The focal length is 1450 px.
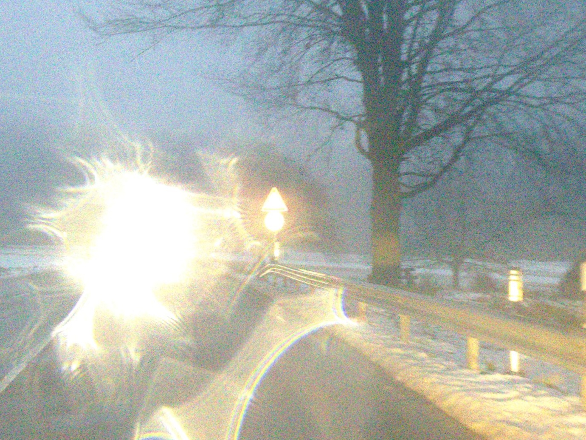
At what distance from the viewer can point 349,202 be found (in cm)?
4570

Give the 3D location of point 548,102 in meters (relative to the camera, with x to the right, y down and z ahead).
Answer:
(4.52, -2.07, 25.80)

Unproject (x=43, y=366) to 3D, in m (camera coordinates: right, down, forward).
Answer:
(-2.70, 1.57, 15.73)

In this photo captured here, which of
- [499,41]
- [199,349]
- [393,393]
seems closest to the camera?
[393,393]

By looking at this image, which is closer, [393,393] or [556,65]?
[393,393]

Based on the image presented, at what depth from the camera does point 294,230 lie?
4581cm

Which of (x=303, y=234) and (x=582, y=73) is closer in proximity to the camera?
(x=582, y=73)

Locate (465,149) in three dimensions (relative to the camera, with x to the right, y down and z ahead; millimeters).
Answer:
(3063, -1240, 25856)

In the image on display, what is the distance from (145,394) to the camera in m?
13.2

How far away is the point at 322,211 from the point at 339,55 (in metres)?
20.6

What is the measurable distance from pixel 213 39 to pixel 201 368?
1410 centimetres

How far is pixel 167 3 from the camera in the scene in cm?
2747

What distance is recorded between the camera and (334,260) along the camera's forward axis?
4570cm

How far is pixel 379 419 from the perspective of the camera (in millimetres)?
11472

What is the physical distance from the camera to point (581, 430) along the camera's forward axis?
982 centimetres

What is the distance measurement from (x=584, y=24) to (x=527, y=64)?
1.55 meters

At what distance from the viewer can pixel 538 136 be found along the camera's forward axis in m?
26.9

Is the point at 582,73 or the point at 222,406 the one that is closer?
the point at 222,406

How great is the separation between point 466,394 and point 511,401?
40.8 inches

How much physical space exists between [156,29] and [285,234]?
1955 centimetres

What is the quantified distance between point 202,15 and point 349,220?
18.9m

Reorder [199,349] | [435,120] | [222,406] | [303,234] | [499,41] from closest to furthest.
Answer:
1. [222,406]
2. [199,349]
3. [435,120]
4. [499,41]
5. [303,234]

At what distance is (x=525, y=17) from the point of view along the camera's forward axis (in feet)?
92.0
